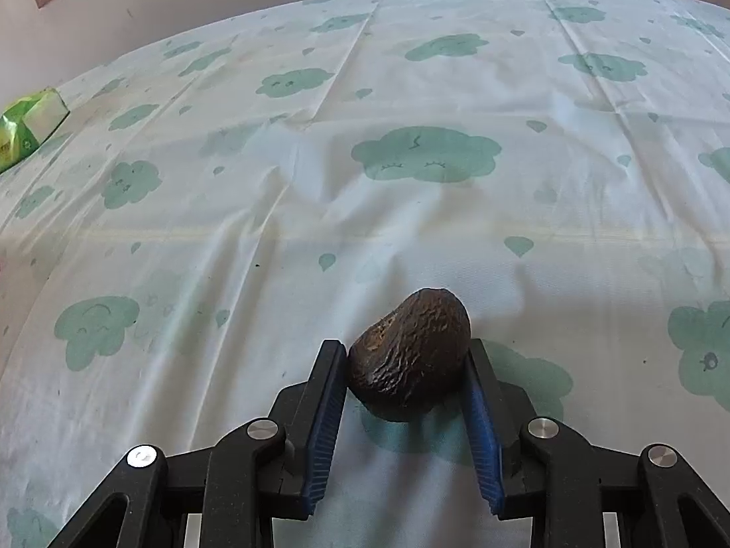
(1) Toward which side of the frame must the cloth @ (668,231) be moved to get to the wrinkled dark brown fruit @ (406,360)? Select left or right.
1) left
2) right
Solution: 1) left
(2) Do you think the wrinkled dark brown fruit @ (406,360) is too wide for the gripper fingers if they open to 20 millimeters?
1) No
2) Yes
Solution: 2) Yes
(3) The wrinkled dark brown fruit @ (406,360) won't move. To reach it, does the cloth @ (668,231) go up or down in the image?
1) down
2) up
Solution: 1) down
